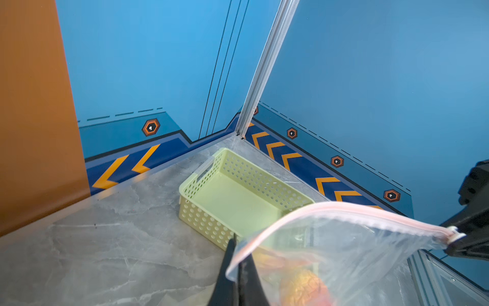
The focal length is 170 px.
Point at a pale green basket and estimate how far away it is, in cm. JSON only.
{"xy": [236, 199], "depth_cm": 47.8}
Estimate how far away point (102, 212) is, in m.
0.337
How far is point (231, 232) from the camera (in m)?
0.318
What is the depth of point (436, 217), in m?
0.544
